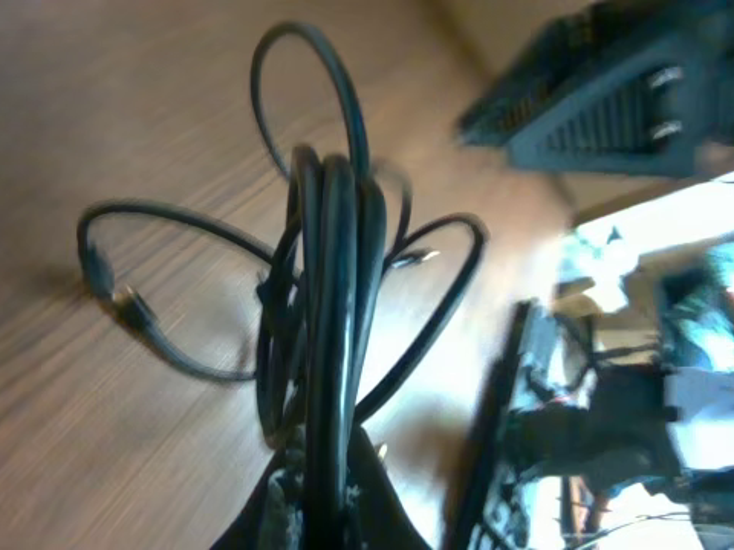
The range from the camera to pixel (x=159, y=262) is 0.319 metres.
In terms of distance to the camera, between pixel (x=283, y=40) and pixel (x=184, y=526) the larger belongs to pixel (x=283, y=40).
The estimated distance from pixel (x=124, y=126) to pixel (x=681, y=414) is 0.450 metres.
